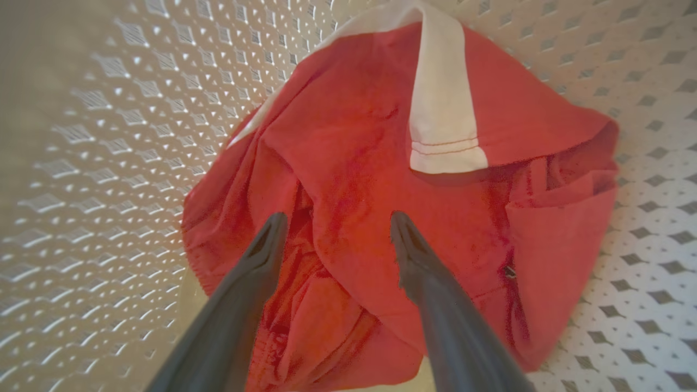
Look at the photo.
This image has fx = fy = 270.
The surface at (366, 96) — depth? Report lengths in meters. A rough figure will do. 0.15 m.
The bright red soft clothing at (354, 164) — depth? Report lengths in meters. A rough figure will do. 0.15 m.
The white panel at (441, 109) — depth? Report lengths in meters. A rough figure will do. 0.13 m.
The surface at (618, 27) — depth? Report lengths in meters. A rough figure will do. 0.09 m.
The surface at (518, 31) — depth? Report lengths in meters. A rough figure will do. 0.12 m.
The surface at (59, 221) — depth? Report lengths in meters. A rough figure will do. 0.08 m.
